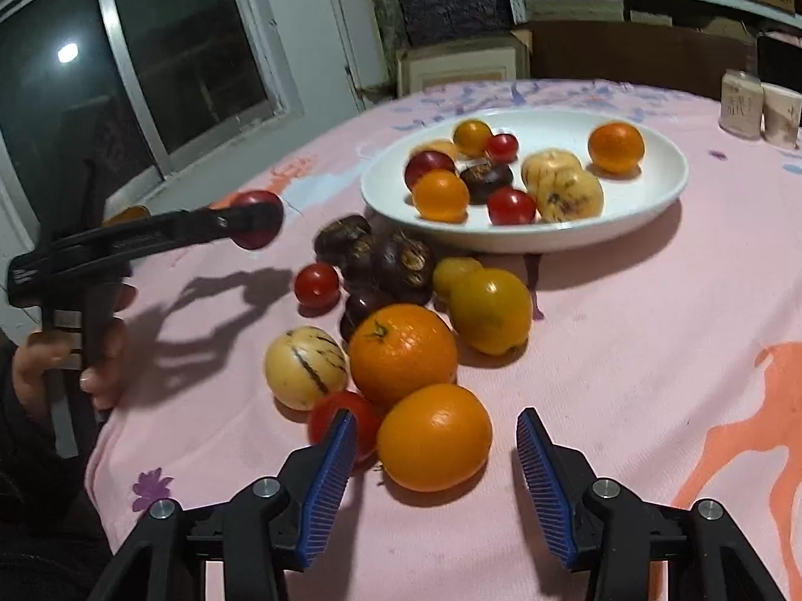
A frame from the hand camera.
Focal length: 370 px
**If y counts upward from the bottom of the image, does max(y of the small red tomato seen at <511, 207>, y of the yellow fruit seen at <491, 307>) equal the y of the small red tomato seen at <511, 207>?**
yes

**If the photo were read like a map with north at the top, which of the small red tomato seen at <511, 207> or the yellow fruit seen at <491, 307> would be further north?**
the small red tomato

